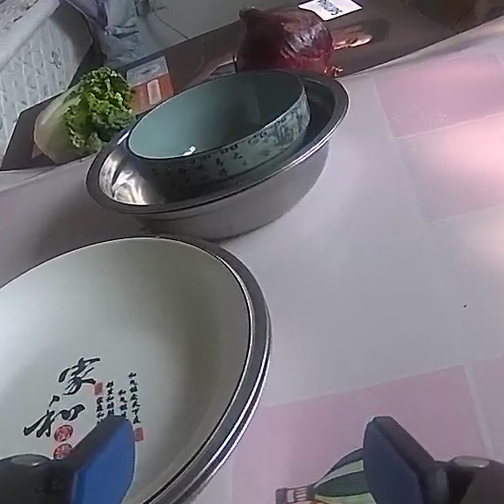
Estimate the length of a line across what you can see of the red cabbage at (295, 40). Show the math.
Real size ≈ 8.9 cm
Endpoints: (242, 38), (334, 42)
Size in the image = √((334 − 242)² + (42 − 38)²) = 92 px
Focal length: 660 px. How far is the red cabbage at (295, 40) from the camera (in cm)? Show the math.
Distance from the camera = focal length × real size / size in the image = 660 × 8.9 / 92 = 63.8 cm
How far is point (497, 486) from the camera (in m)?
0.086
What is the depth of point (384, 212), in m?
0.357
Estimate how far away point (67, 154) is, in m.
0.644
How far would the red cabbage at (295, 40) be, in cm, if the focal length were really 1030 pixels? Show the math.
Distance from the camera = focal length × real size / size in the image = 1030 × 8.9 / 92 = 99.6 cm
